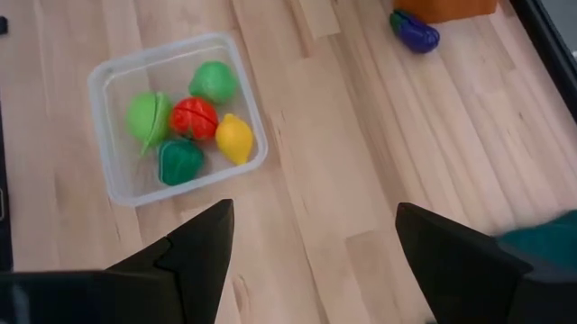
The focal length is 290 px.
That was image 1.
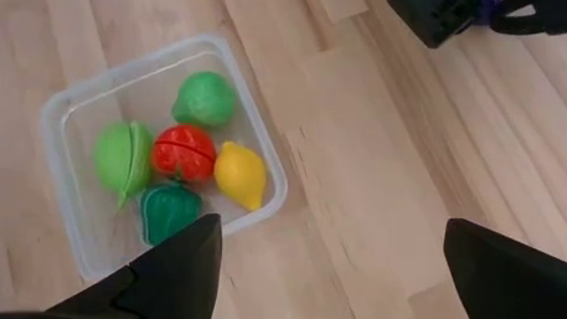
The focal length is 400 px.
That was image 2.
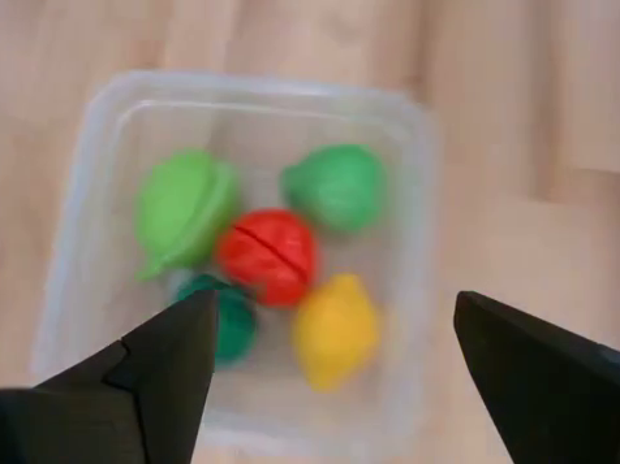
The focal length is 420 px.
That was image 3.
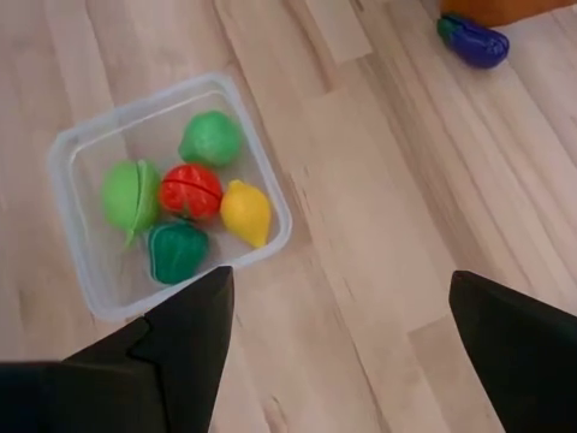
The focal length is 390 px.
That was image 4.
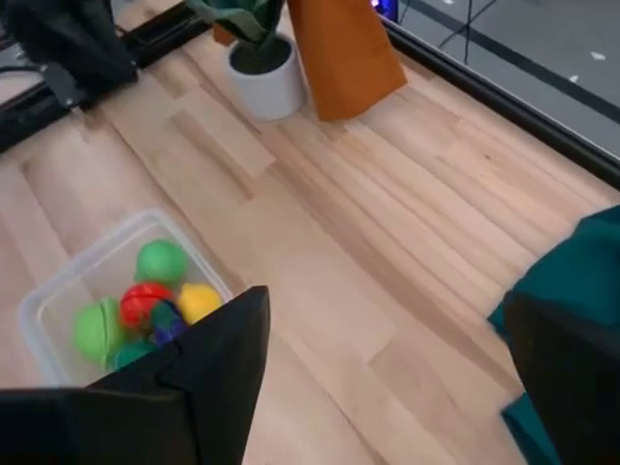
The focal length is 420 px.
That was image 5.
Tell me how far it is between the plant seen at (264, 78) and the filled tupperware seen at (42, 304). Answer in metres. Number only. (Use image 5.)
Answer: 0.349
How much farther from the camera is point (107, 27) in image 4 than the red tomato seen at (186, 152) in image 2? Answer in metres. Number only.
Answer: 0.119
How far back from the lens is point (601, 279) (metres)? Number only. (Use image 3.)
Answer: 0.259
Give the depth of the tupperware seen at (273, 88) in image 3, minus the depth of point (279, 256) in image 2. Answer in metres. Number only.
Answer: -0.143
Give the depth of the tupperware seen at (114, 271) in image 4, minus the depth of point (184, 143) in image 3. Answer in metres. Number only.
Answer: 0.098
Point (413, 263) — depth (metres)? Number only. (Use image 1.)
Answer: 0.099
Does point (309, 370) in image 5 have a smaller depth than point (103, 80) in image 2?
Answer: no
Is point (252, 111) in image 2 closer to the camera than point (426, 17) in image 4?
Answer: yes
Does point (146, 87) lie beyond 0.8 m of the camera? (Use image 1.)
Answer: no
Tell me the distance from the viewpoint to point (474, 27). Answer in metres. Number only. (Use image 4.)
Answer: 0.373
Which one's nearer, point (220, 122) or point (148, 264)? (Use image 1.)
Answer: point (148, 264)
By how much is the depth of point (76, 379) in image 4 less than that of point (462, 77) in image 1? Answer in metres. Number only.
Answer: 0.357
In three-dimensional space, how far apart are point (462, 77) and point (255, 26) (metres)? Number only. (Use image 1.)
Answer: 0.296
